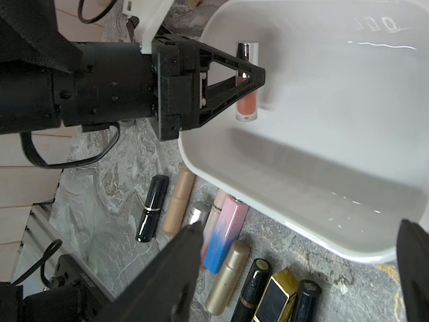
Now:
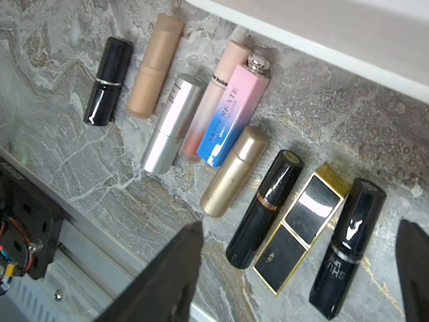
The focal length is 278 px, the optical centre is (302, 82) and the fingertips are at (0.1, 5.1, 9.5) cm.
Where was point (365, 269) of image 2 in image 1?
out of view
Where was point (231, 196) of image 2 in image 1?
[226, 297]
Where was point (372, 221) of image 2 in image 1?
[311, 317]
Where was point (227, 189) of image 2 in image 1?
[223, 292]
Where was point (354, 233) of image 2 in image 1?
out of view
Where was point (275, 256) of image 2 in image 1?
out of view
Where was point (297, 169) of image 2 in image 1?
[266, 274]
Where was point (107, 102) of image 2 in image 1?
[151, 223]
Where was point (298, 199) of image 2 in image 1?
[263, 299]
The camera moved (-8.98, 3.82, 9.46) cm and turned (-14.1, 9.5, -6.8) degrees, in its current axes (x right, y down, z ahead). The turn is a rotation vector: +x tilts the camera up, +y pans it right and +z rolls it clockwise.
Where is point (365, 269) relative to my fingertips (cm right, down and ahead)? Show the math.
In image 1: out of view, so can't triangulate
Depth by eye ≈ 17.3 cm
Right of the camera ≈ 3.9 cm
Down from the camera ≈ 10.9 cm
From the fingertips = (right, down, depth) - fingertips = (3.9, 10.9, 17.3) - (0.1, 5.1, 9.5) = (3.8, 5.8, 7.8) cm
Would the fingertips close on that exact spot? no
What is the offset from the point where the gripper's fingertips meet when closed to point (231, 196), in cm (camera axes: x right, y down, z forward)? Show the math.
In image 1: (226, 297)
Lens distortion: small
With the camera's turn undone = (226, 297) rotated by (14.1, -9.5, 6.8) degrees = (169, 201)
Shift in x = 169 - 231 = -62 px
Pixels from centre = 169 - 302 = -133 px
Depth = (focal length × move right - pixels from centre × move ahead) / shift = (278 × (-8.98) - (-133) × 9.46) / (-62) = (-2496.44 - (-1258.18)) / (-62) = -1238.26 / (-62) = 20.0 cm
Right of the camera ≈ -5.2 cm
Down from the camera ≈ 7.7 cm
From the fingertips = (right, down, depth) - fingertips = (-5.2, 7.7, 20.0) - (0.1, 5.1, 9.5) = (-5.3, 2.6, 10.5) cm
Would the fingertips close on that exact spot? no
